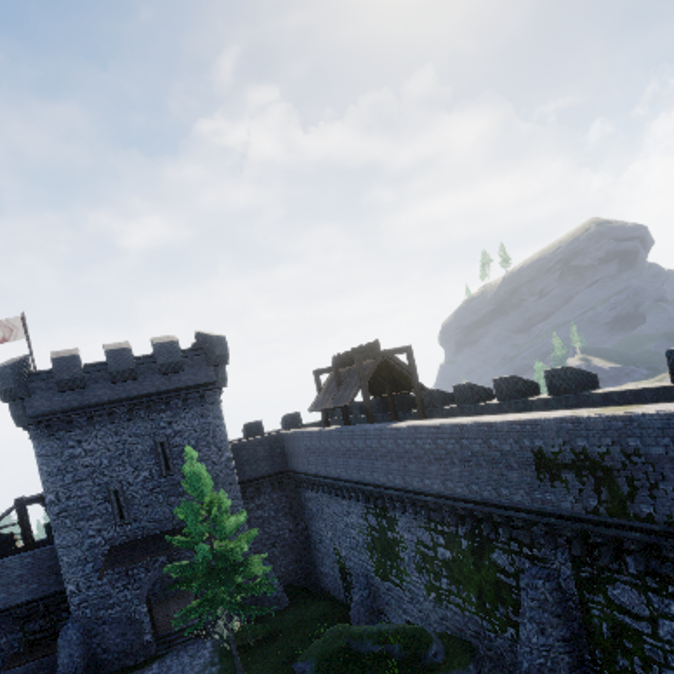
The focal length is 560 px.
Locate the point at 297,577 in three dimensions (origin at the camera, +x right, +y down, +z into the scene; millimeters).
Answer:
(-2601, 16540, 36550)

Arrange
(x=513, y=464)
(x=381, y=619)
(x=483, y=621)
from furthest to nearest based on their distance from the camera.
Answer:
(x=381, y=619) > (x=483, y=621) > (x=513, y=464)

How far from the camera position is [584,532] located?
13678mm

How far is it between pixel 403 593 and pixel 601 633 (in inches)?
481

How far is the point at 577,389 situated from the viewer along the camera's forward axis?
18376 mm

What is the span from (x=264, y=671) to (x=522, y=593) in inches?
588

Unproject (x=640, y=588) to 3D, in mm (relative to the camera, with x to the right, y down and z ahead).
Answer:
(7308, 6075, 12215)

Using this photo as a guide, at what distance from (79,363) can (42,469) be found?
19.4ft

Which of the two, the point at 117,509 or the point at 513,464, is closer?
the point at 513,464

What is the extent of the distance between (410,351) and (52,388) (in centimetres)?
1899

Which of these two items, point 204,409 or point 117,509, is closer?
point 117,509

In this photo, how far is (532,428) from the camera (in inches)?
565

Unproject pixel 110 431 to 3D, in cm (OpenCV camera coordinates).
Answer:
(-1245, 549, 3163)

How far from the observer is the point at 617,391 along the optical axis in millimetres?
16371

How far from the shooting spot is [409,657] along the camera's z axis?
56.8 feet

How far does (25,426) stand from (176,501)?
881 centimetres

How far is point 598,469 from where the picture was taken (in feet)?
40.7

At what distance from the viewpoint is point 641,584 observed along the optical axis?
479 inches

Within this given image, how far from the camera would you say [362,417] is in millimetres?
34207

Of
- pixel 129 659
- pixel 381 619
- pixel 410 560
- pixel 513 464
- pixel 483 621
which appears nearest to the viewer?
pixel 513 464

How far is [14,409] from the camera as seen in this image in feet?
98.4

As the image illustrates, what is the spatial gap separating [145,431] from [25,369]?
6.69 meters

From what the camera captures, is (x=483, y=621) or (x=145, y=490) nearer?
(x=483, y=621)
